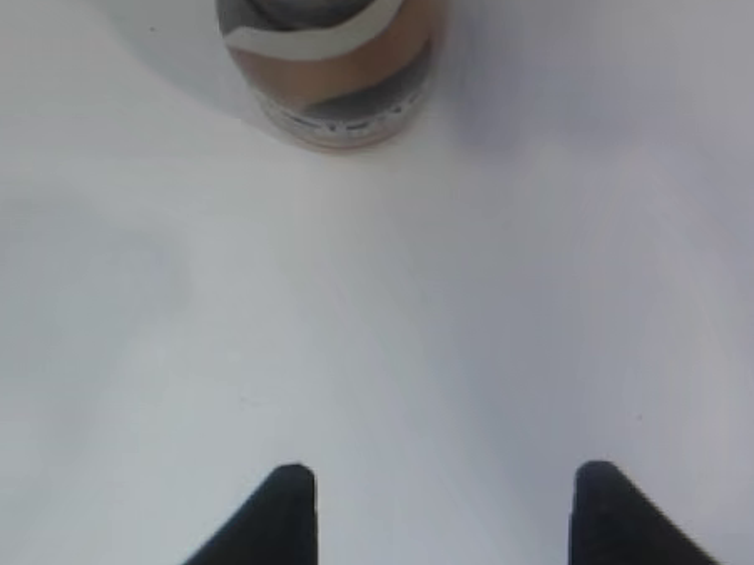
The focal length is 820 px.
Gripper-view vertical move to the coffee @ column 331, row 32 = Up
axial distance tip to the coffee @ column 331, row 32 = 8.4 cm
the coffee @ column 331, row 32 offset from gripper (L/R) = Left by 2.4 cm
